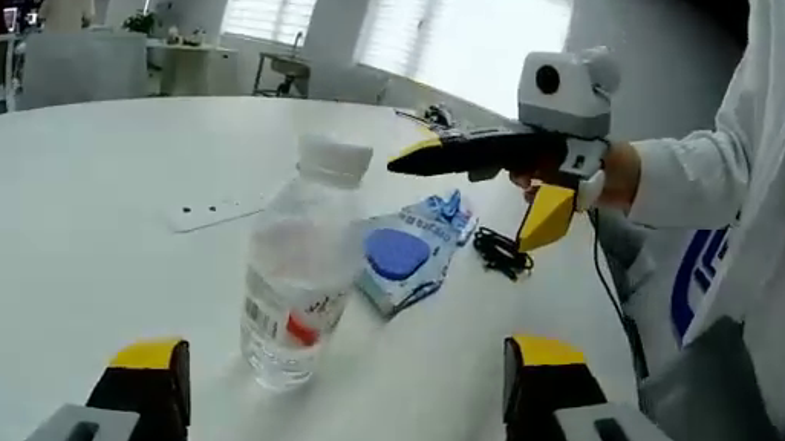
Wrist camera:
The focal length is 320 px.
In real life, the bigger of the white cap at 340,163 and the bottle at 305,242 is the bottle.
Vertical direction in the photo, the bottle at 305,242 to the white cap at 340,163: up.
